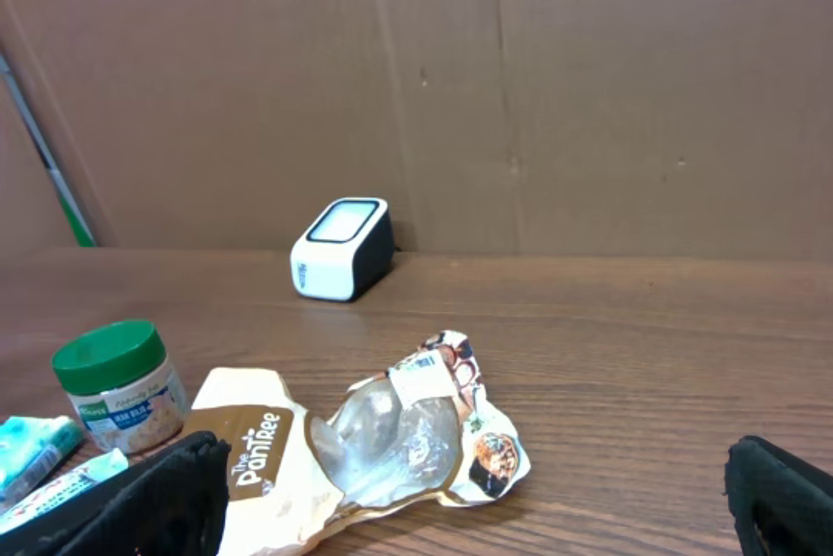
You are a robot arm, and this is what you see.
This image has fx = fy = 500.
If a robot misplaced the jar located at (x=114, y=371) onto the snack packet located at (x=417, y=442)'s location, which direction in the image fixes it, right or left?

Left

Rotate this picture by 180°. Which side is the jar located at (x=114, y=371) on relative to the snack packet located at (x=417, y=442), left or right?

Right

